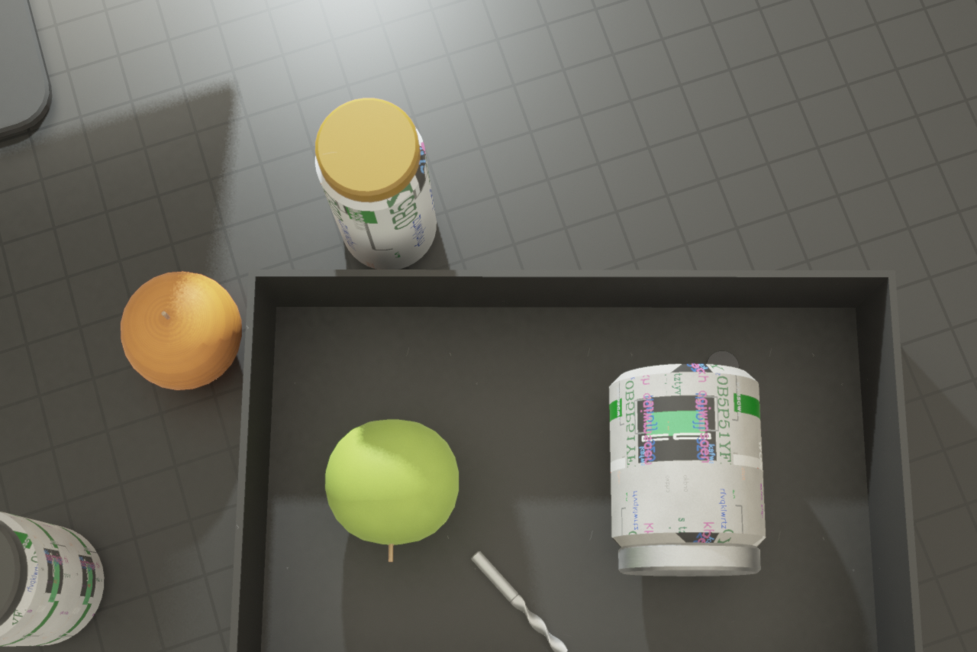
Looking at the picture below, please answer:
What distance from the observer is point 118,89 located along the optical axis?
2.828 feet

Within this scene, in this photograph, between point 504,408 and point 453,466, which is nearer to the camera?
point 453,466

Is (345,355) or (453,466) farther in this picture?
(345,355)

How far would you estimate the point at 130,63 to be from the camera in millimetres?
866

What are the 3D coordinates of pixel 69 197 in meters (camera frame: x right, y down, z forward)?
(-0.277, -0.085, 0.844)

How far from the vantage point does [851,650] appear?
2.518 feet

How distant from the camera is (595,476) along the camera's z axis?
794 millimetres

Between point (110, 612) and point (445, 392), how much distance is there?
24.5cm

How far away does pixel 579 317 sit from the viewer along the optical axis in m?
0.818

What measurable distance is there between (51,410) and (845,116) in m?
0.552

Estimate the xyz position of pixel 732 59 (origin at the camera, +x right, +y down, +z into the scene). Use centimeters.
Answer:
(16.5, -18.0, 86.2)

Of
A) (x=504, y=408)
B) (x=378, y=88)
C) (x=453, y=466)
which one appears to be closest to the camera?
(x=453, y=466)

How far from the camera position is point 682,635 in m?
0.771

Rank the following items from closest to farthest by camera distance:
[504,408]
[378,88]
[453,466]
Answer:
[453,466], [504,408], [378,88]

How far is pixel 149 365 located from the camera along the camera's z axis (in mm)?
760

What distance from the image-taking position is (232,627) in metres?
0.704

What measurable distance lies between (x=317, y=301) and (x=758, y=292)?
0.275 metres

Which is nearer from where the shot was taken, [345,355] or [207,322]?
[207,322]

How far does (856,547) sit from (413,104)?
0.403 metres

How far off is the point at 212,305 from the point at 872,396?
0.404 metres

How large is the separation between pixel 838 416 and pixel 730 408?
4.63 inches

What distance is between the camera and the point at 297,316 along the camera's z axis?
0.820 meters

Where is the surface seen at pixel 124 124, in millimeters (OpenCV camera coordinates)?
(-244, -135, 856)
